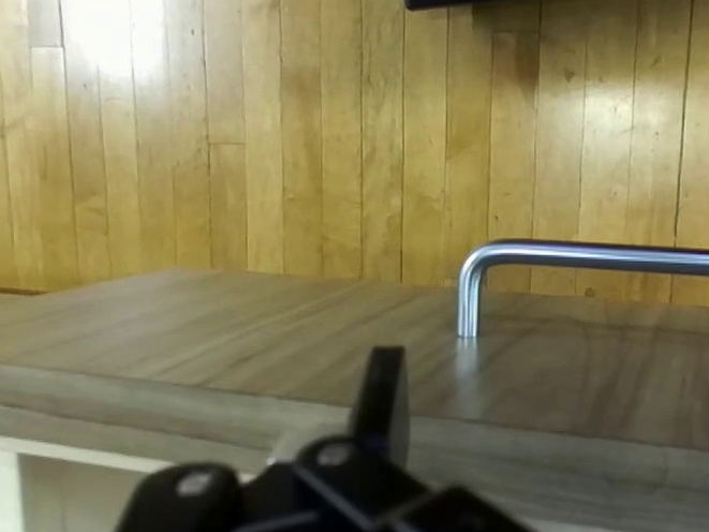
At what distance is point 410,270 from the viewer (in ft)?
3.299

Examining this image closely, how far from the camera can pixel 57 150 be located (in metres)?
1.231

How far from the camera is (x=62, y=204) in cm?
123.5

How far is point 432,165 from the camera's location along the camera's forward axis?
3.248 ft

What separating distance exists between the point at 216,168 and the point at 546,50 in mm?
473

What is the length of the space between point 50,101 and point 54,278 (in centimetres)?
25.9

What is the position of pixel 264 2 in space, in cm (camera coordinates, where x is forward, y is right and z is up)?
(108.0, -11.5, 34.7)

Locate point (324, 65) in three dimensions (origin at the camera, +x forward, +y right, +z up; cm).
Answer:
(104.8, -3.6, 25.9)

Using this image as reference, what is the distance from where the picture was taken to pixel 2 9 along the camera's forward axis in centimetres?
125.5

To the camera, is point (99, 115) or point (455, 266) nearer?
point (455, 266)

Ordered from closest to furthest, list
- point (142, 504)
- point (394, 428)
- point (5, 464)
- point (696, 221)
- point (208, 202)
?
point (142, 504), point (394, 428), point (5, 464), point (696, 221), point (208, 202)

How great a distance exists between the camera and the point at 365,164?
1.027 meters

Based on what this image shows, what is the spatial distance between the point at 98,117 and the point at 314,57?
0.348 meters

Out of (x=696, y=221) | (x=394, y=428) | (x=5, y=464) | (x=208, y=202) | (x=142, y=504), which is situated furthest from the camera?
(x=208, y=202)

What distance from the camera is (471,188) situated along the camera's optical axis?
97.0cm

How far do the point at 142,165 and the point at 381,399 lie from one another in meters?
1.090

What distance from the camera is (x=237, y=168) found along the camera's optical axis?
110.4 cm

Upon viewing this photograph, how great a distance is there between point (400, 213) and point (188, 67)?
37.0cm

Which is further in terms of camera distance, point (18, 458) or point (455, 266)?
point (455, 266)

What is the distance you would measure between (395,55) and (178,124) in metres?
0.329

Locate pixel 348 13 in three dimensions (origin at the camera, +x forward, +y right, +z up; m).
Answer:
(1.031, -0.005, 0.323)

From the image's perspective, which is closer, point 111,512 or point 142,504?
point 142,504

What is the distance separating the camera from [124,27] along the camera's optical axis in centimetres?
117.1
